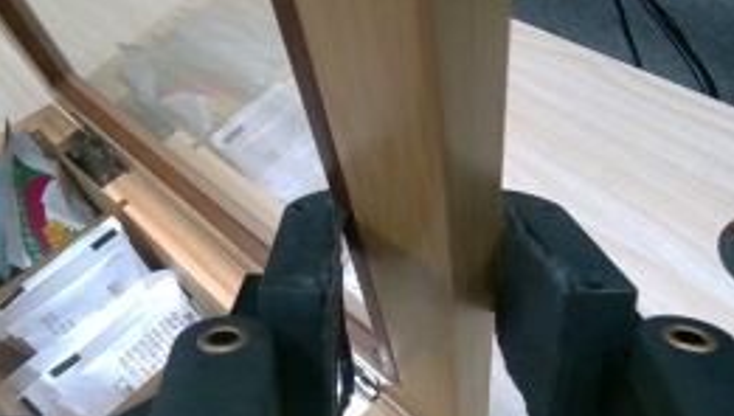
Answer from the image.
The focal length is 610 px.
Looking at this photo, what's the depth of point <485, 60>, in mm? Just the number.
66
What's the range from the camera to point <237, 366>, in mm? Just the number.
62
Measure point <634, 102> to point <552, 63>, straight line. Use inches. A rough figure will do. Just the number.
2
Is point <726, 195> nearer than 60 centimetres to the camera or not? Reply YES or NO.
YES
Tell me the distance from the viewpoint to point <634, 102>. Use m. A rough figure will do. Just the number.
0.34
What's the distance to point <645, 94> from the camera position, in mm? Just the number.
348
